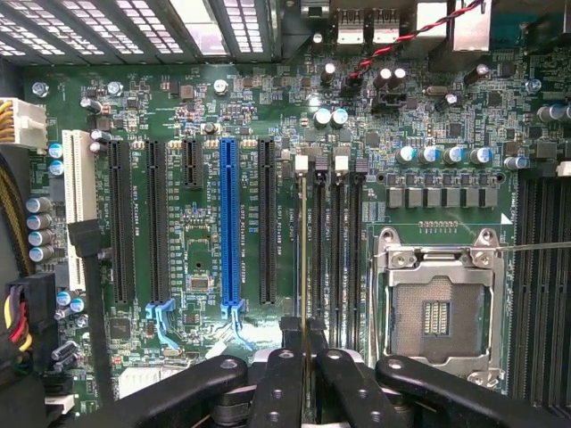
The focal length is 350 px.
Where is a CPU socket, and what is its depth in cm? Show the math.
Position in the image: (441, 300)
Edges: (380, 307), (502, 308)
Apparent size = √((502 - 380)² + (308 - 307)²) = 122 px
Real size ≈ 7.0 cm
Depth = focal length · real size / apparent size = 350 · 7.0 / 122 = 20.1 cm
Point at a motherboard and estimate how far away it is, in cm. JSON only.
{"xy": [259, 193], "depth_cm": 18.8}
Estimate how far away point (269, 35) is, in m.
0.160
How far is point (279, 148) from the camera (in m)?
0.195
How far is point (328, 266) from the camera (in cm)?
19.8
